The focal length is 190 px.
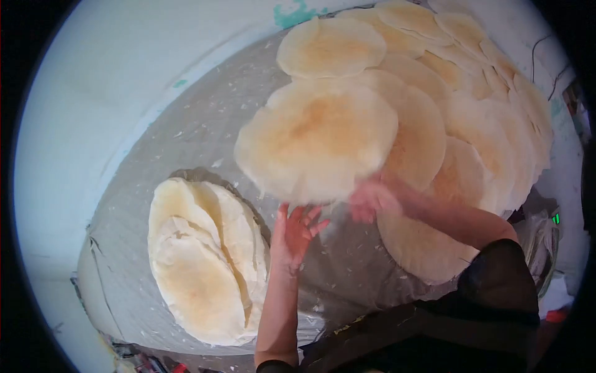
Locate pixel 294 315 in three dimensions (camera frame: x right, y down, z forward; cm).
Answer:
(-2.1, 23.9, 29.8)

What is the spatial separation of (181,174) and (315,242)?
0.47 metres

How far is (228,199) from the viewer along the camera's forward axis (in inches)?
18.09

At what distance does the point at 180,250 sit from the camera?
1.453ft

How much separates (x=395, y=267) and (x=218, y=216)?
0.46 metres

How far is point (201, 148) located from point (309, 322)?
587 mm

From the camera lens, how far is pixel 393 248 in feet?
1.27

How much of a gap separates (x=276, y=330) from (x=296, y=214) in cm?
23.0

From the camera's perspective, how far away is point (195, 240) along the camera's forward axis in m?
0.44

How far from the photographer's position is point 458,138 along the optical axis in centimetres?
37.0

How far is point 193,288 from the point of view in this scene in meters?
0.42

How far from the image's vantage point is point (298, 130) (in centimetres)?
41.3

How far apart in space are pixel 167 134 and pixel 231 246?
509mm

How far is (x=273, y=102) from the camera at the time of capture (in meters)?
0.49

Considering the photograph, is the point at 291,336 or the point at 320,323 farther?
the point at 320,323

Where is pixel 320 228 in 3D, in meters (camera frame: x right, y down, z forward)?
(0.030, 0.082, 0.371)

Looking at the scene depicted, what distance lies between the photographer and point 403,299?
357mm

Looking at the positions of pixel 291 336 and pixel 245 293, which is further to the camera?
pixel 245 293

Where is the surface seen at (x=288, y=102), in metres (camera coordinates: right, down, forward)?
(-0.044, -0.226, 0.473)

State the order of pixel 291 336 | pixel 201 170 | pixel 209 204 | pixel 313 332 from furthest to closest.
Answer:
1. pixel 201 170
2. pixel 209 204
3. pixel 313 332
4. pixel 291 336

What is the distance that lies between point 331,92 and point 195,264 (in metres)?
0.59

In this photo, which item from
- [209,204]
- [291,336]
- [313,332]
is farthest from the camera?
[209,204]

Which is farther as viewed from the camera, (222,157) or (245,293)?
(222,157)
